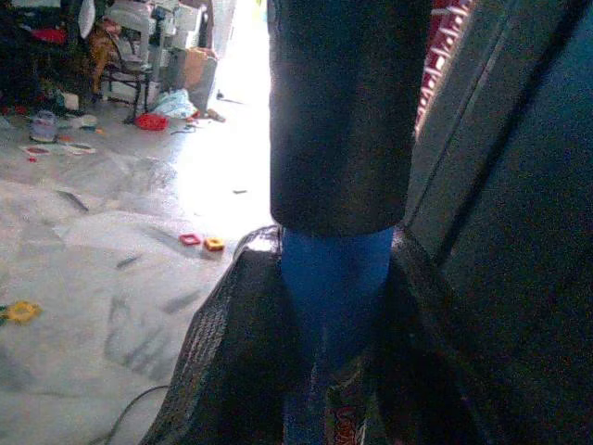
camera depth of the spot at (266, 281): 6.8 cm
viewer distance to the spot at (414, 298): 6.3 cm
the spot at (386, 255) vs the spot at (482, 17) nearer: The spot at (386, 255)
